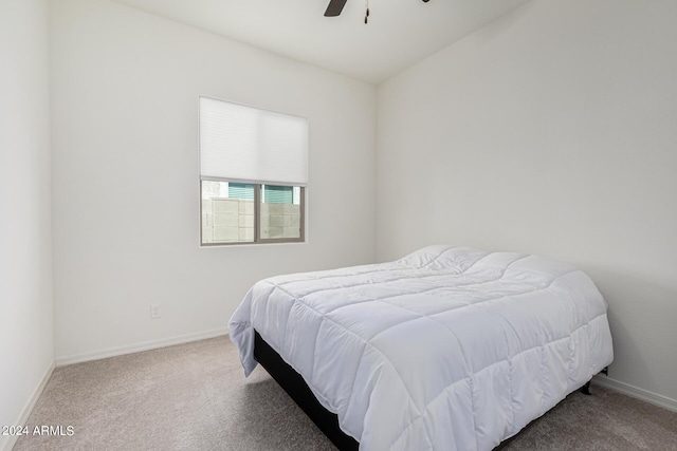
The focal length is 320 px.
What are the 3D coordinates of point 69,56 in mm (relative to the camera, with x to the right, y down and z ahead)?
(-2058, -1294, 2408)

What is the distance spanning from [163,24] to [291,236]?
230cm

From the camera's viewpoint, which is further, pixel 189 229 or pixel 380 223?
pixel 380 223

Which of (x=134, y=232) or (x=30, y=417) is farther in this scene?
(x=134, y=232)

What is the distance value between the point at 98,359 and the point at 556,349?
10.4 feet

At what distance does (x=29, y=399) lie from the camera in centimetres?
183

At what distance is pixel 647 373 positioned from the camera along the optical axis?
202 centimetres

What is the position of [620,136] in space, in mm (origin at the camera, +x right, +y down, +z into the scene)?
(1884, -594, 2105)

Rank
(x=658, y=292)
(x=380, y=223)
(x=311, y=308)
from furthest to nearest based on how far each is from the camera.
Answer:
(x=380, y=223), (x=658, y=292), (x=311, y=308)

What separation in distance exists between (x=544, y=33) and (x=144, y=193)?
351cm

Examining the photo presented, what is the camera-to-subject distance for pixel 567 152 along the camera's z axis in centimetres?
236

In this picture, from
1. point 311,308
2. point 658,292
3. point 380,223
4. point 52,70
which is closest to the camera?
point 311,308

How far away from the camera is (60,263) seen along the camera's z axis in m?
2.42

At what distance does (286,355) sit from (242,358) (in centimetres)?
63

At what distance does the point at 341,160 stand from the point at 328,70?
3.44 feet

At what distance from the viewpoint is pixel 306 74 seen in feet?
11.6

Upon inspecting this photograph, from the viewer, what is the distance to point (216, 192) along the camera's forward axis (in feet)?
10.4

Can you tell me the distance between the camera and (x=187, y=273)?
2.93 m

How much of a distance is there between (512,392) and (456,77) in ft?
9.40

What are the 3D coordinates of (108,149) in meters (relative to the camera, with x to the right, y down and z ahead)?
(-1.87, -0.62, 2.56)

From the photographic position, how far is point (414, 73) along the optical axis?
3.61 meters

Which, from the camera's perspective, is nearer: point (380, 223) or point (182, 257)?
point (182, 257)

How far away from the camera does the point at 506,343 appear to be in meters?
1.37
